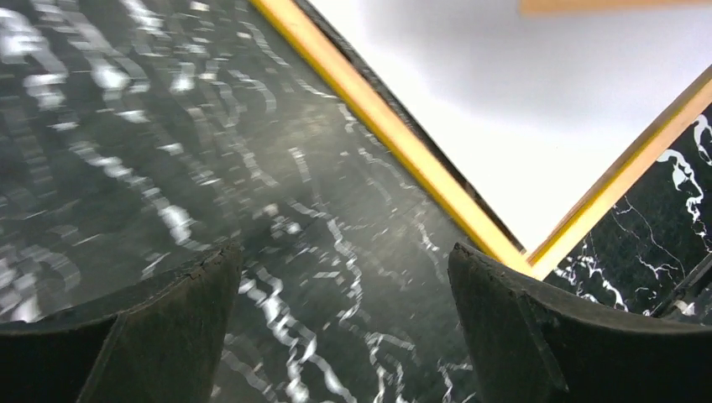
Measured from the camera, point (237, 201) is 270 mm away.
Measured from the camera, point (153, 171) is 260 mm away.
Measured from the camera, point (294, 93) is 271 mm away.
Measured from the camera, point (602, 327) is 63 mm away.
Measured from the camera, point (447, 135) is 275 mm away.
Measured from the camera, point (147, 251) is 262 mm away.
